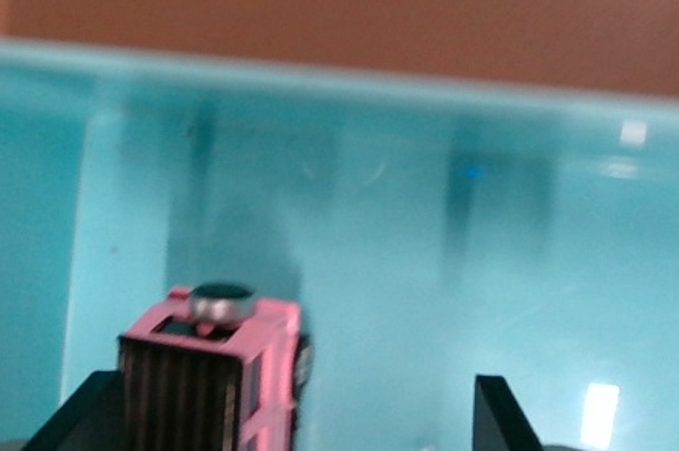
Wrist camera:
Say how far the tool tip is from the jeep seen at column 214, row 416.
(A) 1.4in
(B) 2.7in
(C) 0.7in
(A)
